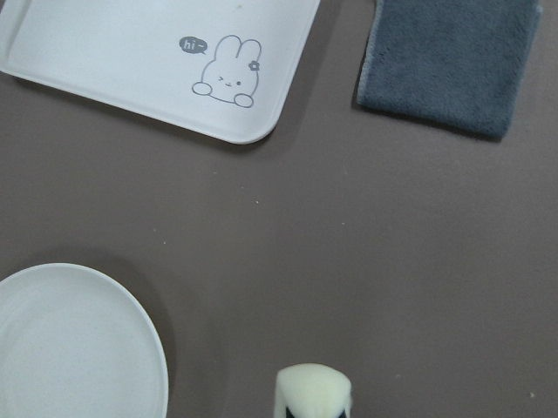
Of the bun near [314, 393] and the plate near [71, 340], the one sitting further away is the plate.
